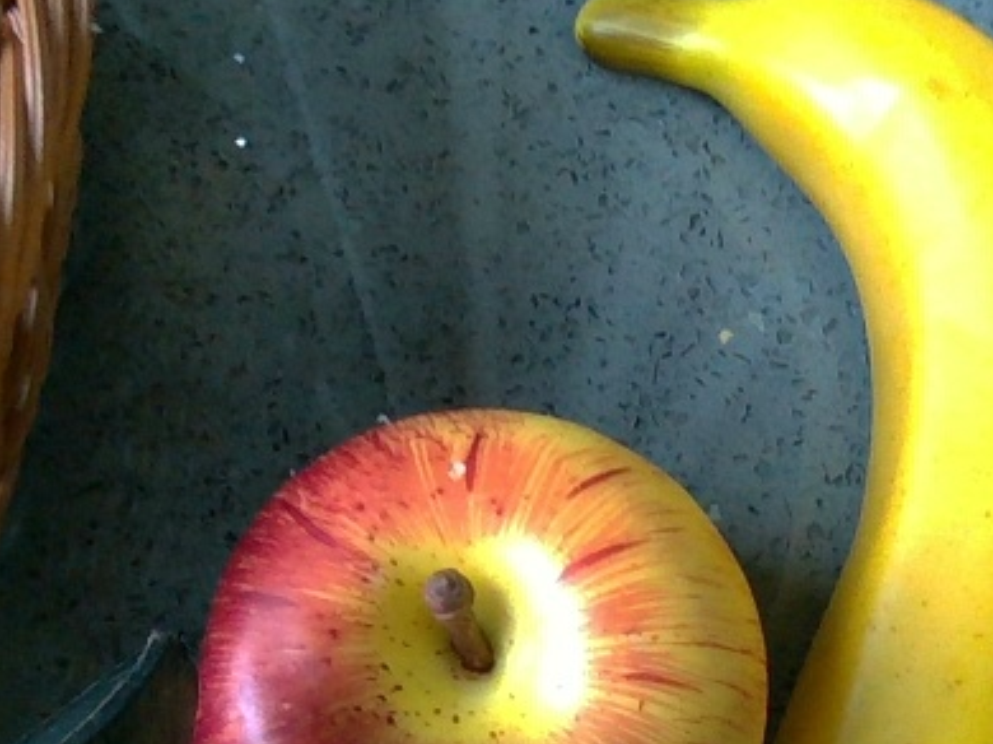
Question: Test item: indicate whether the apple at (x=482, y=719) is located left or right of the gripper.
Answer: For the apple at (x=482, y=719), it's left.

Question: How far is the banana at (x=950, y=179) from where the fingertips are in cm? Roughly is fine.
Answer: Estimated at 11 cm.

Question: Tool tip moves 2 cm along its heading. Still short of the apple at (x=482, y=719) afterwards? Return a boolean.
Answer: False

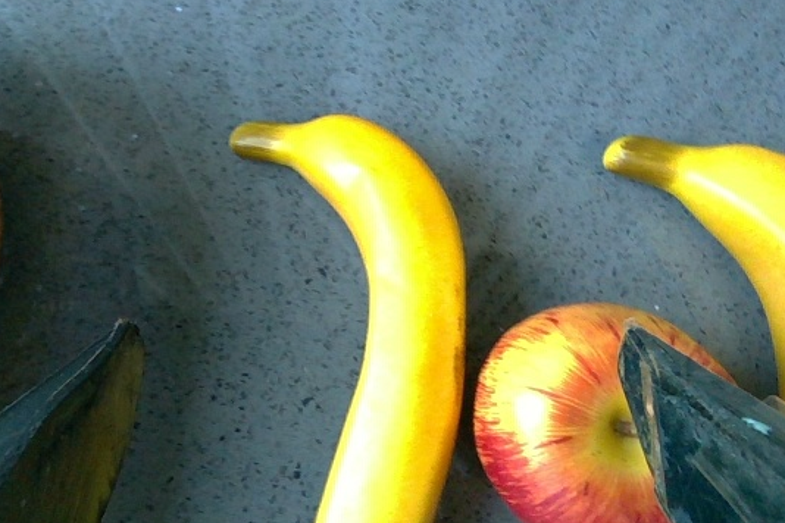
Question: Test item: indicate whether the banana at (x=390, y=467) is located left or right of the gripper.
Answer: For the banana at (x=390, y=467), it's right.

Question: How far is the apple at (x=560, y=453) from where the fingertips are in cm? Roughly is fine.
Answer: Estimated at 8 cm.

Question: Tool tip moves 1.9 cm along its heading. Still short of the banana at (x=390, y=467) afterwards? Return a boolean.
Answer: True

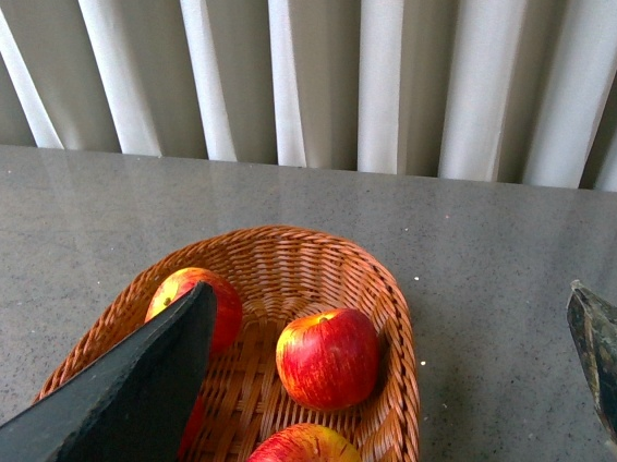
Question: Test item: indicate whether the basket at (x=289, y=271) is located left or right of the gripper.
Answer: For the basket at (x=289, y=271), it's left.

Question: How far is the apple at (x=328, y=350) from where the fingertips are in cm? Roughly is fine.
Answer: Estimated at 20 cm.

Question: Tool tip moves 11 cm along its heading. Still short of the basket at (x=289, y=271) afterwards? Return a boolean.
Answer: True

